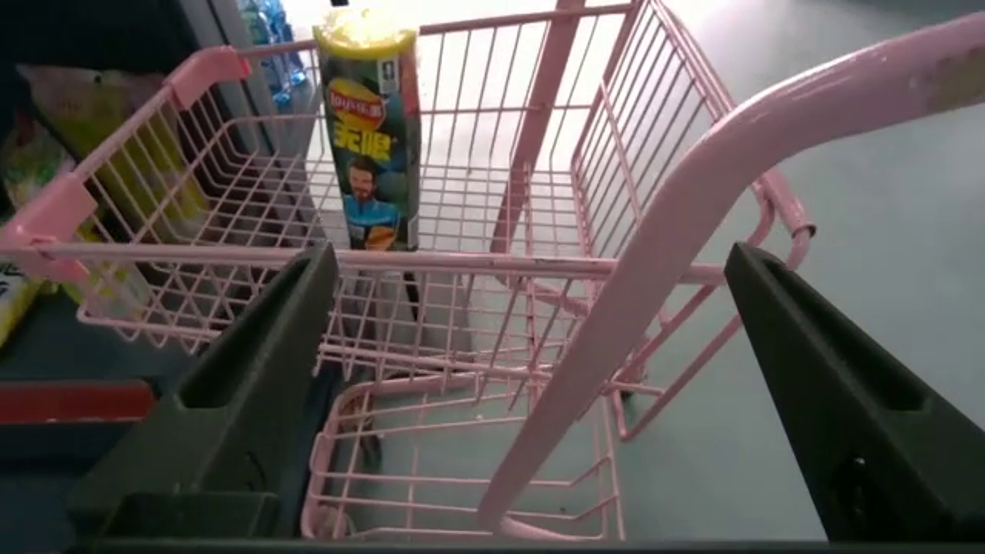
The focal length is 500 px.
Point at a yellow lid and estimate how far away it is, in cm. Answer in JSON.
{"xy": [357, 33], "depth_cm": 32.4}
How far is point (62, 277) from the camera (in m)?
0.308
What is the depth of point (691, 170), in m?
0.182
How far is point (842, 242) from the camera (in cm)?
133.9
